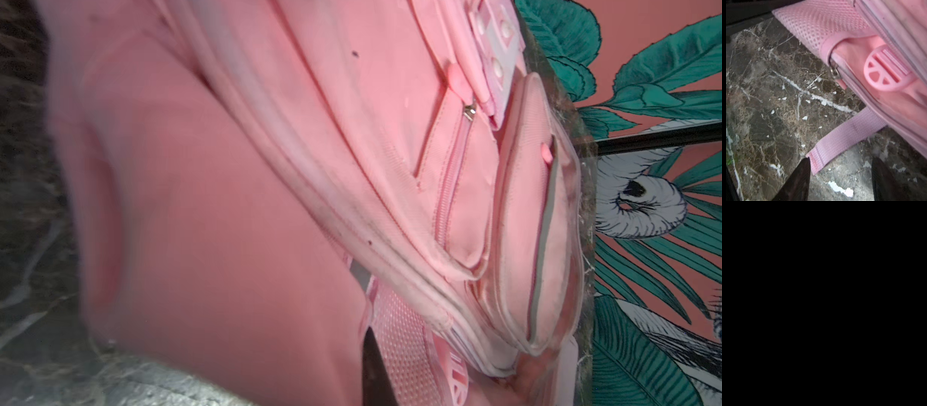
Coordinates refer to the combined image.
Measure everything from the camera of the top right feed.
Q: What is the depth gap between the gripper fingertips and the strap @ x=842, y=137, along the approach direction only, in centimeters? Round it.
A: 5
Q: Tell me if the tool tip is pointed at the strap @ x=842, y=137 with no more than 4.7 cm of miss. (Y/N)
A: Y
